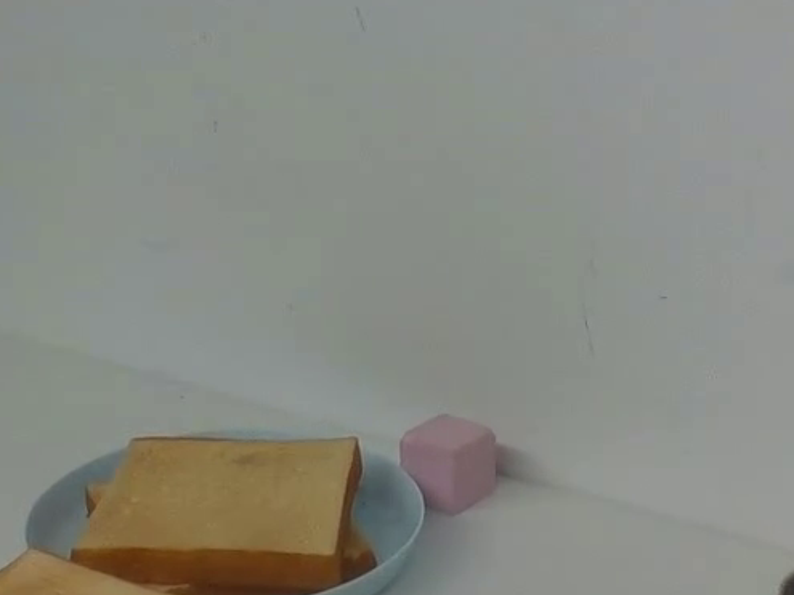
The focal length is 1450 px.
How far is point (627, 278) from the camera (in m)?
0.670
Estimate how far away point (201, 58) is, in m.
0.795
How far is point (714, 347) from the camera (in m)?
0.654
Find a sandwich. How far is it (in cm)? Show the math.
Location: (220, 512)
Opposite edges: (92, 514), (350, 514)
Size in pixels = 350 - 92 = 258 px
Physical size ~ 11.6 cm
Distance = focal length * physical size / size in pixels = 1450 * 11.6 / 258 = 65.2 cm
